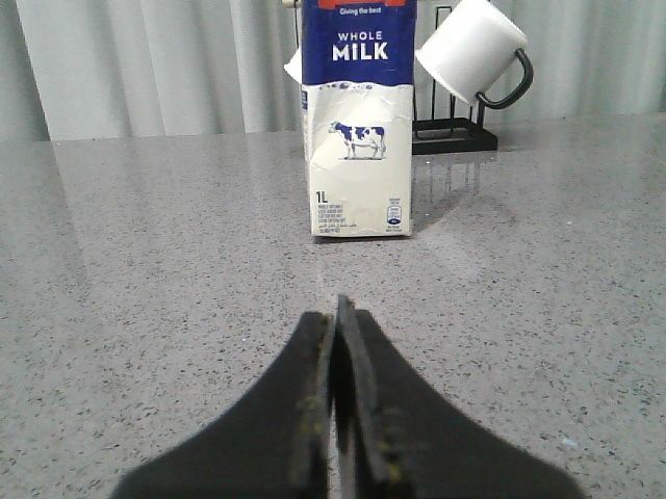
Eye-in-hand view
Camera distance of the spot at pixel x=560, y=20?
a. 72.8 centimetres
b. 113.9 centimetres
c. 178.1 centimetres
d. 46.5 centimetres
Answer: a. 72.8 centimetres
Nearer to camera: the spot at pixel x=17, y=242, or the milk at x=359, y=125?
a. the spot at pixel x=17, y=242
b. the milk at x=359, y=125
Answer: b. the milk at x=359, y=125
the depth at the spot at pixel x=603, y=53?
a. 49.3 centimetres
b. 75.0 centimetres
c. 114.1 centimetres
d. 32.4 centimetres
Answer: b. 75.0 centimetres
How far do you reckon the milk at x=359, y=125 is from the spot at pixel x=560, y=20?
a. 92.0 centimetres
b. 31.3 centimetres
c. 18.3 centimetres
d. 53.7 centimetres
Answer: d. 53.7 centimetres
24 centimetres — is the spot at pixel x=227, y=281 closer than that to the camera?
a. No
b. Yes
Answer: a. No
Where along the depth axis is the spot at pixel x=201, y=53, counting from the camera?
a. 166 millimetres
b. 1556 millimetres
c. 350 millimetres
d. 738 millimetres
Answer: d. 738 millimetres
